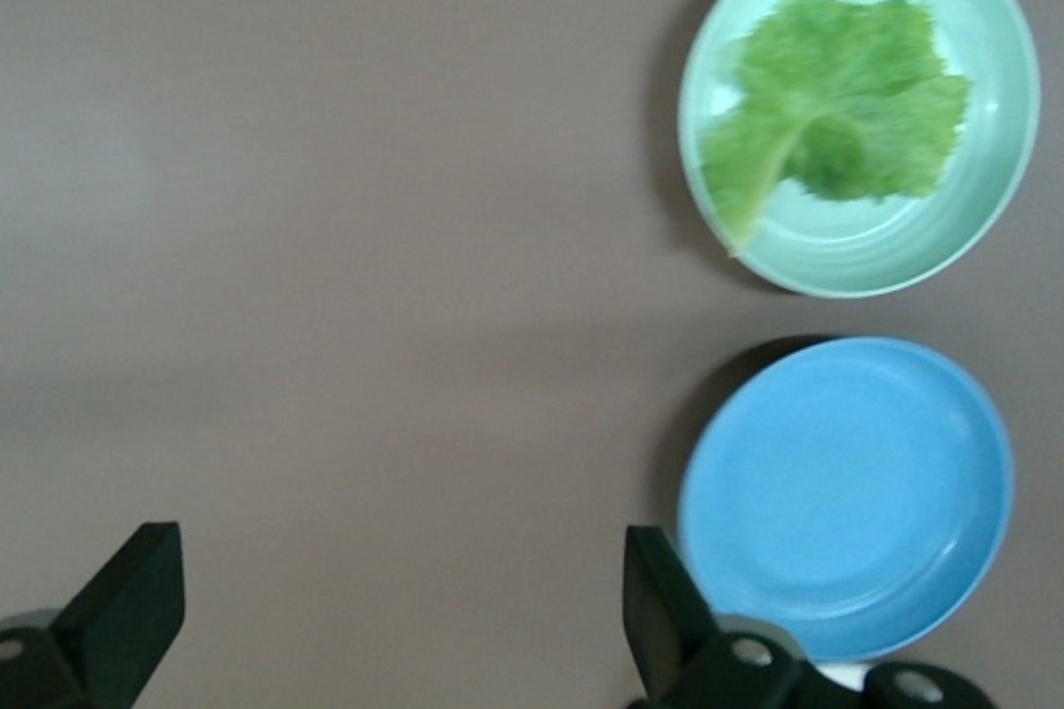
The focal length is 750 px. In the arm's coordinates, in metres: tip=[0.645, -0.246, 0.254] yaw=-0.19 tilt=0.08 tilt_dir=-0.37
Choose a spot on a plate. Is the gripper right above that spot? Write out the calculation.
Plate: pixel (845, 493)
Going straight down, the gripper lands at: (395, 348)
Offset right in the image ≈ 0.268 m
Offset up in the image ≈ -0.096 m
Image right, in the arm's axes = (cos(yaw), sin(yaw)) = (cos(-0.19), sin(-0.19)) = (0.982, -0.189)
Image up, in the arm's axes = (-sin(yaw), cos(yaw)) = (0.189, 0.982)
Move = offset right × image right + offset up × image up = 0.268 × (0.982, -0.189) + (-0.096) × (0.189, 0.982) = (0.245, -0.145) m
Goal = tip + move = (0.645, -0.246) + (0.245, -0.145) = (0.890, -0.391) m
Length of the move = √(0.245² + (-0.145)²) = 0.285 m
Lined up (within 0.02 m)? 0.285 ≥ 0.02, so no
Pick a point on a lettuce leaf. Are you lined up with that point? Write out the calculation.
Lettuce leaf: pixel (851, 109)
Going straight down, the gripper lands at: (395, 348)
Offset right in the image ≈ 0.246 m
Offset up in the image ≈ 0.127 m
Image right, in the arm's axes = (cos(yaw), sin(yaw)) = (cos(-0.19), sin(-0.19)) = (0.982, -0.189)
Image up, in the arm's axes = (-sin(yaw), cos(yaw)) = (0.189, 0.982)
Move = offset right × image right + offset up × image up = 0.246 × (0.982, -0.189) + 0.127 × (0.189, 0.982) = (0.266, 0.078) m
Goal = tip + move = (0.645, -0.246) + (0.266, 0.078) = (0.911, -0.168) m
Length of the move = √(0.266² + 0.078²) = 0.277 m
Lined up (within 0.02 m)? 0.277 ≥ 0.02, so no
